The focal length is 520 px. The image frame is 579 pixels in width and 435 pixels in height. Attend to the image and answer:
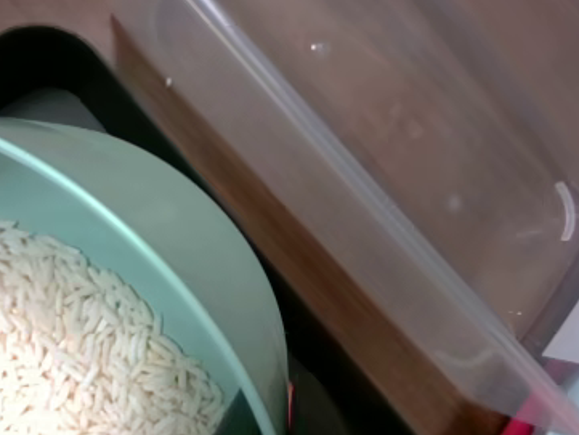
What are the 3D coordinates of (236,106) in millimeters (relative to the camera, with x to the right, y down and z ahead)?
(-28, -58, 273)

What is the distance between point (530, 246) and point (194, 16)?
251 mm

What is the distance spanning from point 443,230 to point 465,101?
0.085 m

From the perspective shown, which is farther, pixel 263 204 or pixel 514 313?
pixel 514 313

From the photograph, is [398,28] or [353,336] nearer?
[353,336]

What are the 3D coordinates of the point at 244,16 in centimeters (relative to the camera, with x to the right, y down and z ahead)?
(-2.5, -11.0, 28.3)

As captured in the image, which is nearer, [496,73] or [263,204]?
[263,204]

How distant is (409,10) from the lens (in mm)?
320

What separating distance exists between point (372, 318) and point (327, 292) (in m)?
0.029

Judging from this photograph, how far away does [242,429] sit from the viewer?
71 millimetres

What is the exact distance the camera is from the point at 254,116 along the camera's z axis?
0.276m

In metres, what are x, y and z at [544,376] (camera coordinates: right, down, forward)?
(0.094, 0.058, 0.191)

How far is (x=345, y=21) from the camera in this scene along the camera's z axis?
0.304 meters

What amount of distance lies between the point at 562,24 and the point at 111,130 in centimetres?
24.1

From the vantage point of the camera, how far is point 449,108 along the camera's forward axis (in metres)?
0.319

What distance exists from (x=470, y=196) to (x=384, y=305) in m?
0.089

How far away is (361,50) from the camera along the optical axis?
0.305 meters

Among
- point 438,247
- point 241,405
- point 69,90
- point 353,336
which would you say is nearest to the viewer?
point 241,405

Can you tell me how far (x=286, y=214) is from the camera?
0.896 feet

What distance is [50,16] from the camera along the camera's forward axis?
249mm

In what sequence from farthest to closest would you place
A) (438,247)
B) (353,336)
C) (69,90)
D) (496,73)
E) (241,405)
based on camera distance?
(496,73) → (438,247) → (353,336) → (69,90) → (241,405)

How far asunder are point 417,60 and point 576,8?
0.087 metres

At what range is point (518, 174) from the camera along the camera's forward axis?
328mm
